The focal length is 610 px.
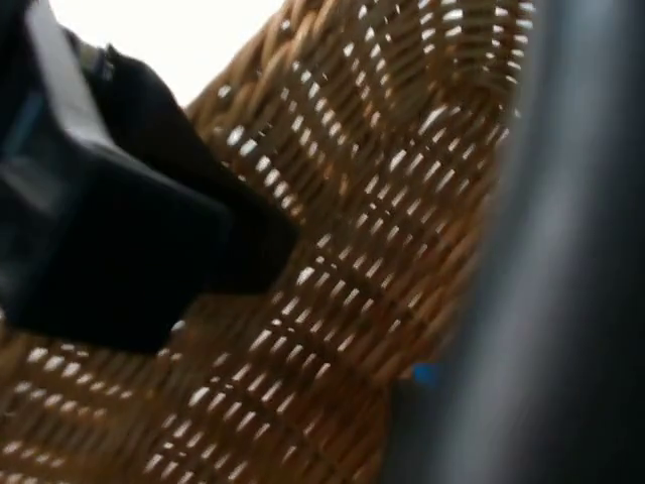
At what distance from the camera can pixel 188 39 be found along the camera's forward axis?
13.84 inches

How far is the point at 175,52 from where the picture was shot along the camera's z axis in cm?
34.9

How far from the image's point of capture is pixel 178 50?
34.9 centimetres

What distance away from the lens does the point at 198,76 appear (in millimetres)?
343

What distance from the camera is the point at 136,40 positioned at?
0.355 m

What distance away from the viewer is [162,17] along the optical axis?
1.176ft
